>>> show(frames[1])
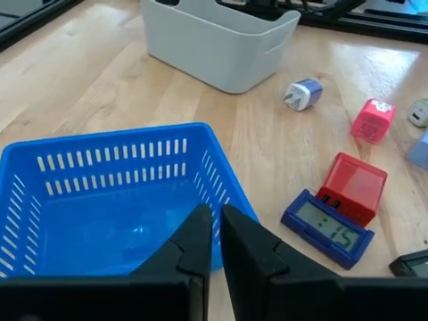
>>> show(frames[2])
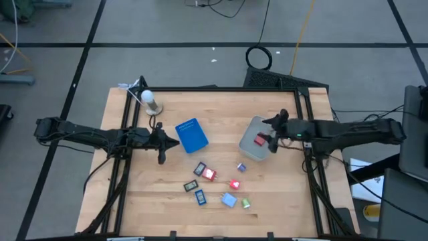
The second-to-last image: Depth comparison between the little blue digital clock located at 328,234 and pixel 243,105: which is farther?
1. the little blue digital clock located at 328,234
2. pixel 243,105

2

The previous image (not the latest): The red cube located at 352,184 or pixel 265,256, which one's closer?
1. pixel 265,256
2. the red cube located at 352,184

1

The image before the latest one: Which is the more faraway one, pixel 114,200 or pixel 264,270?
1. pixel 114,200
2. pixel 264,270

1

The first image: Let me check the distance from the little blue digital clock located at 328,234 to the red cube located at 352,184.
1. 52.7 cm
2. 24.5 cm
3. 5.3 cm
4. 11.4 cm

3

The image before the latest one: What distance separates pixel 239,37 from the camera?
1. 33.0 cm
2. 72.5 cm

1

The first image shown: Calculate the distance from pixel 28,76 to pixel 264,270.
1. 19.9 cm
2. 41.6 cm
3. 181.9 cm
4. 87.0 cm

2

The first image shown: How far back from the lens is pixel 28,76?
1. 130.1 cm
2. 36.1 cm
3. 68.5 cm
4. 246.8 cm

2

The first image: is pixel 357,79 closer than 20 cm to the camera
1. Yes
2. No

2

